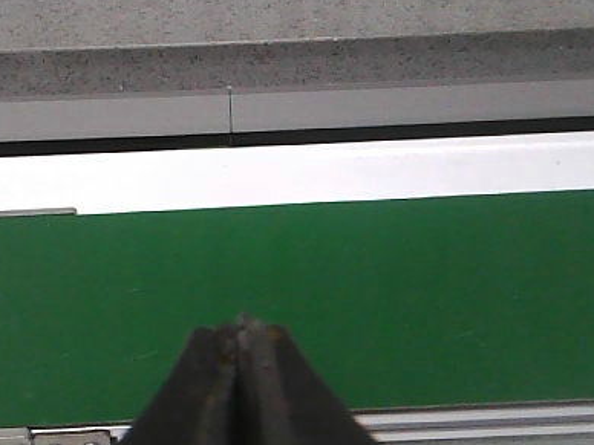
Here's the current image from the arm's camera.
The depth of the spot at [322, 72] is 0.58 m.
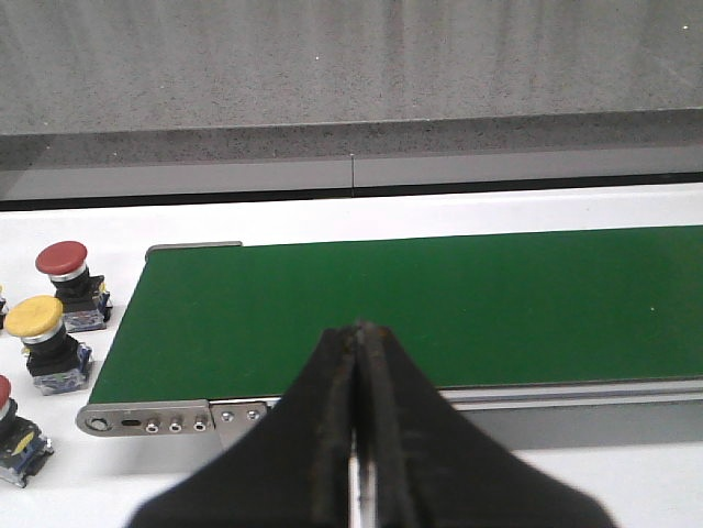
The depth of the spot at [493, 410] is 0.35 m.
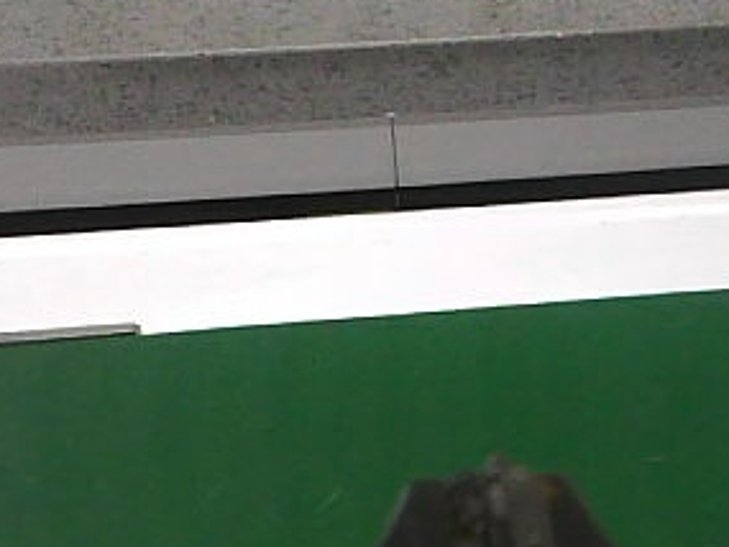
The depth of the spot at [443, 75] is 0.59 m.
